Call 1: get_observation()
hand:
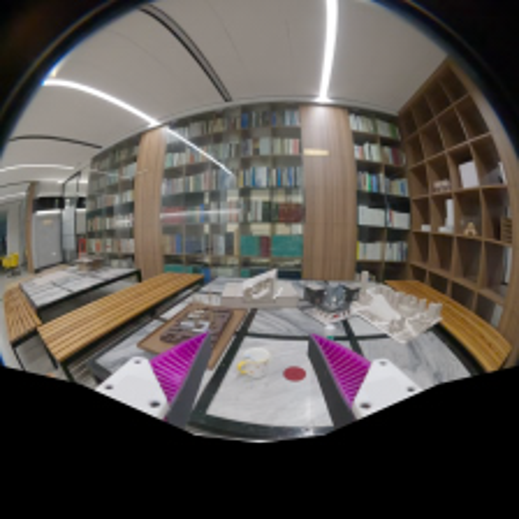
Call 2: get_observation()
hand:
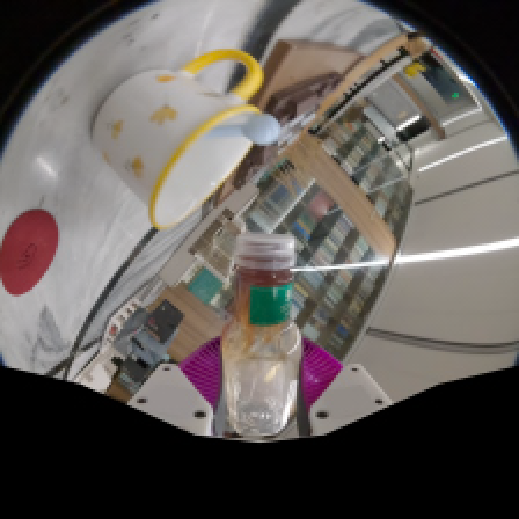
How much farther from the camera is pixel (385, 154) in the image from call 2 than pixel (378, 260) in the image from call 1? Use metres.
0.99

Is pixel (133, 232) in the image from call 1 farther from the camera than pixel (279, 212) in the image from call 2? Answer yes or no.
Yes

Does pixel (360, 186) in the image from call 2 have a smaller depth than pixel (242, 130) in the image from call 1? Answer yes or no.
No

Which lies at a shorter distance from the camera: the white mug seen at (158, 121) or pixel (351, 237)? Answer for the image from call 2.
white mug seen at (158, 121)

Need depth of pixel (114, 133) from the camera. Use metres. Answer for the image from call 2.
0.07

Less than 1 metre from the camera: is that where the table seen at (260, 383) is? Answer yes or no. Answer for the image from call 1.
Yes

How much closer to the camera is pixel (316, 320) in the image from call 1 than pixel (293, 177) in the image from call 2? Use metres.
1.53

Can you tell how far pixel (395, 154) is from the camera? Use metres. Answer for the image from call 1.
2.29

